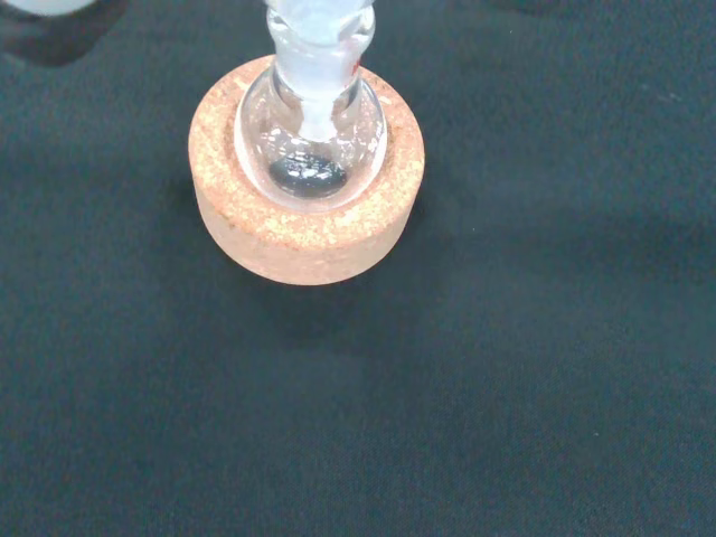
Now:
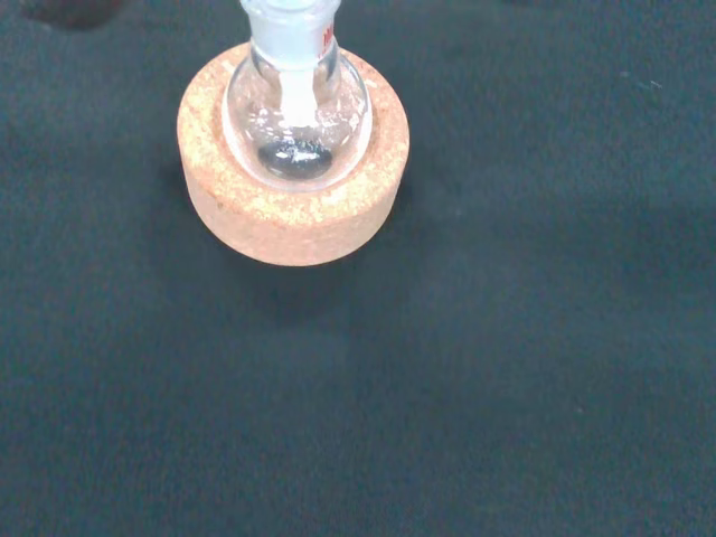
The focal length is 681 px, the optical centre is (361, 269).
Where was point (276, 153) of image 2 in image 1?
[288, 172]
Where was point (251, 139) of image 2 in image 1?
[262, 156]
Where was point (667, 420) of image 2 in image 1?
[685, 444]
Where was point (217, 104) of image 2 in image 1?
[229, 122]
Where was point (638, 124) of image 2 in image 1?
[656, 138]
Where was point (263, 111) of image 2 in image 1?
[277, 130]
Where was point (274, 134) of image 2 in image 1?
[286, 154]
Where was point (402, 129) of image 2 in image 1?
[417, 147]
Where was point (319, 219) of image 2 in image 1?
[332, 241]
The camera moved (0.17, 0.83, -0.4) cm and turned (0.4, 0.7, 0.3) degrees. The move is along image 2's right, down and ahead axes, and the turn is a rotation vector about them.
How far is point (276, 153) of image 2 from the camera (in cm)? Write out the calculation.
Match in image 1: (288, 172)
Lens distortion: small
Without the rotation = (288, 172) rotated by (-0.4, -0.7, -0.3) degrees = (279, 177)
Disparity in y = 177 - 153 = 24 px
Pixels from centre = 177 - 269 = -92 px
Depth = (focal length × move down - pixels from centre × move ahead) / disparity = (681 × 0.83 - (-92) × (-0.4)) / 24 = (565.23 - 36.8) / 24 = 528.43 / 24 = 22.0 cm
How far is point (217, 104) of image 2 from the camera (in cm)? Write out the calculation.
Match in image 1: (229, 122)
Lens distortion: small
Without the rotation = (229, 122) rotated by (-0.4, -0.7, -0.3) degrees = (220, 127)
Disparity in y = 127 - 104 = 23 px
Pixels from centre = 127 - 269 = -142 px
Depth = (focal length × move down - pixels from centre × move ahead) / disparity = (681 × 0.83 - (-142) × (-0.4)) / 23 = (565.23 - 56.8) / 23 = 508.43 / 23 = 22.1 cm
